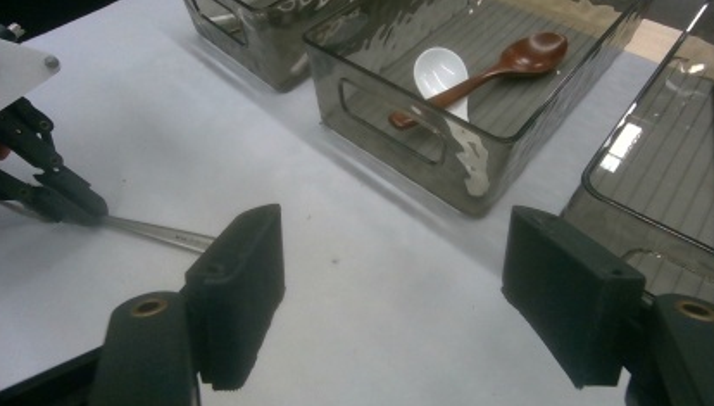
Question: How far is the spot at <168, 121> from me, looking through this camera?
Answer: Around 0.32 meters.

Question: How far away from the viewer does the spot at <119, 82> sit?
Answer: 0.35 meters from the camera.

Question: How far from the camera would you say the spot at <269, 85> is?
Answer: Looks like 0.33 meters.

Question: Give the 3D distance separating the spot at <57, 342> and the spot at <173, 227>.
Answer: Straight line: 0.09 meters.

